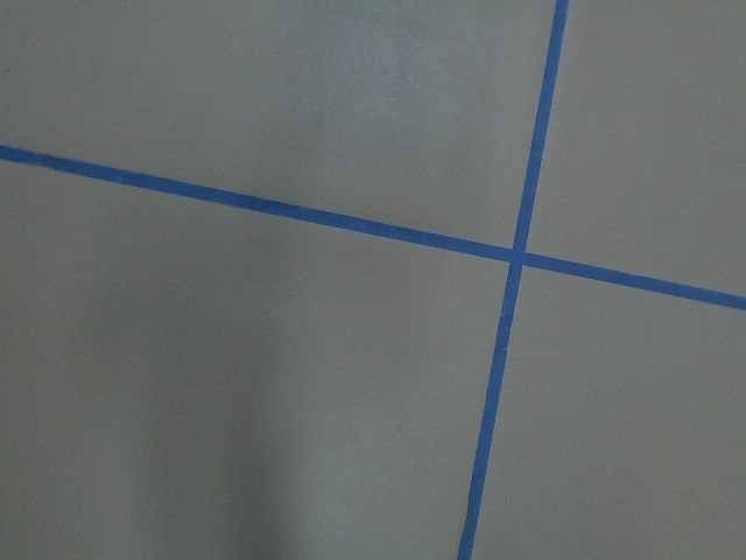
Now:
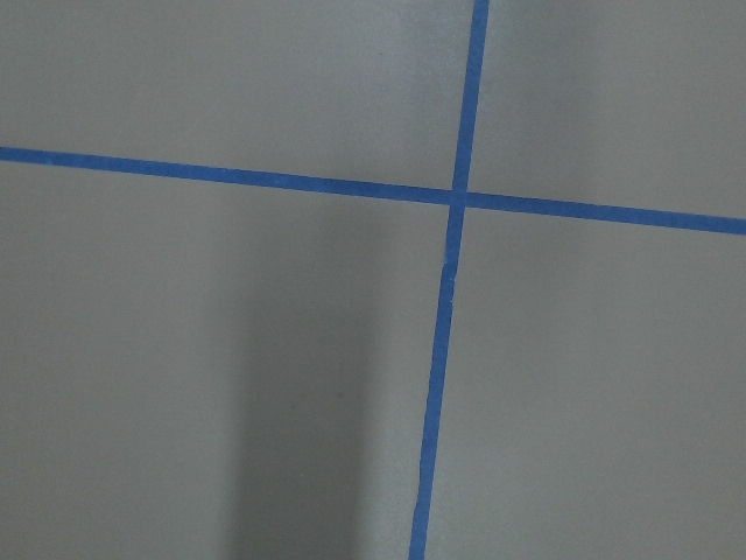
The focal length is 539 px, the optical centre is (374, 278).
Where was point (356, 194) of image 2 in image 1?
[426, 244]
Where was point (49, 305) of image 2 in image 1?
[107, 326]
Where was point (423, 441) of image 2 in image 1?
[472, 476]
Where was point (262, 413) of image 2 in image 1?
[323, 445]
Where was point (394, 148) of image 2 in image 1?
[464, 206]
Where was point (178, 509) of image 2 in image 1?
[231, 538]
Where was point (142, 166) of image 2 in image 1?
[220, 196]
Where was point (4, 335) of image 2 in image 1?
[52, 354]
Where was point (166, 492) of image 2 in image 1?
[218, 522]
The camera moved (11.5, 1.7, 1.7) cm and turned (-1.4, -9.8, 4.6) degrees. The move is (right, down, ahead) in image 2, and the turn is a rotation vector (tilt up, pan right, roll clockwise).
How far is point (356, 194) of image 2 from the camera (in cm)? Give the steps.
In image 1: (426, 244)
Lens distortion: small
Corrected for the turn = (426, 244) rotated by (1.4, 9.8, -4.6) degrees = (518, 221)
Shift in x = 518 - 356 = 162 px
Pixels from centre = 518 - 374 = 144 px
Depth = (focal length * move right - pixels from centre * move ahead) / shift = (539 * 11.5 - 144 * 1.7) / 162 = (6198.5 - 244.8) / 162 = 5953.7 / 162 = 36.8 cm
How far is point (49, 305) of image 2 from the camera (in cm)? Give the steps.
In image 1: (107, 326)
Lens distortion: small
Corrected for the turn = (107, 326) rotated by (1.4, 9.8, -4.6) degrees = (218, 326)
Shift in x = 218 - 49 = 169 px
Pixels from centre = 218 - 374 = -156 px
Depth = (focal length * move right - pixels from centre * move ahead) / shift = (539 * 11.5 - (-156) * 1.7) / 169 = (6198.5 - (-265.2)) / 169 = 6463.7 / 169 = 38.2 cm
